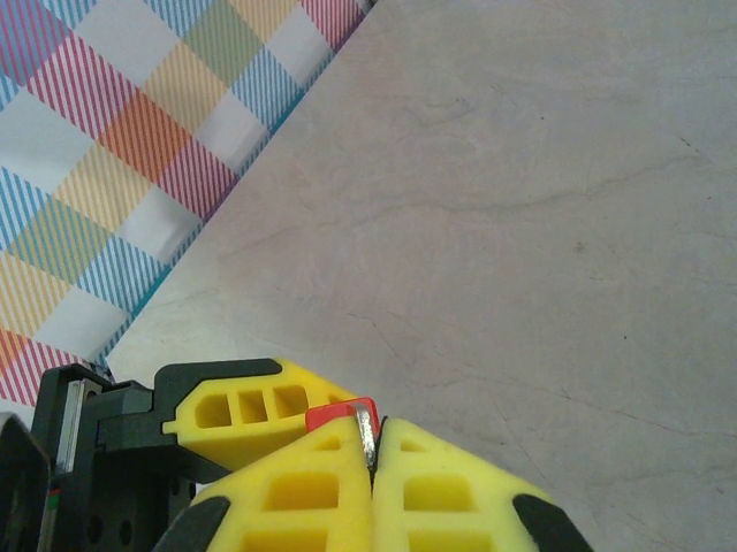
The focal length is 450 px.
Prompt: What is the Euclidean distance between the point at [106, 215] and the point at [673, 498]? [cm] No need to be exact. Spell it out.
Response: Sixty-five centimetres.

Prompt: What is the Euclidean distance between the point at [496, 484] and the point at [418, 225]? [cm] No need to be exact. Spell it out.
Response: Thirty-five centimetres.

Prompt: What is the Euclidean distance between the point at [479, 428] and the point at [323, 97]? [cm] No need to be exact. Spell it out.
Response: Fifty-one centimetres.

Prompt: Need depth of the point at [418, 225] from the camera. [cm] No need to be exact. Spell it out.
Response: Forty centimetres.

